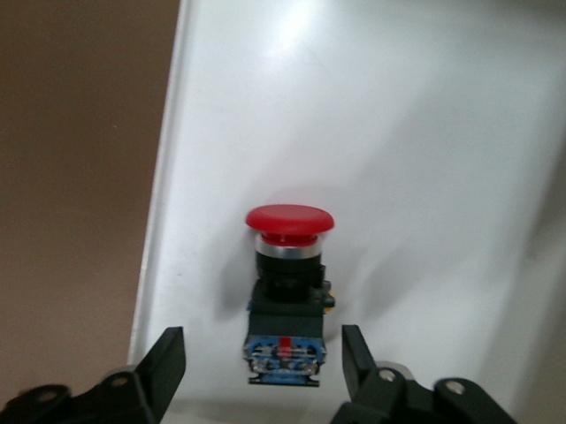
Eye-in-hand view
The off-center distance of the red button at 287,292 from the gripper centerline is 1.2 centimetres right.
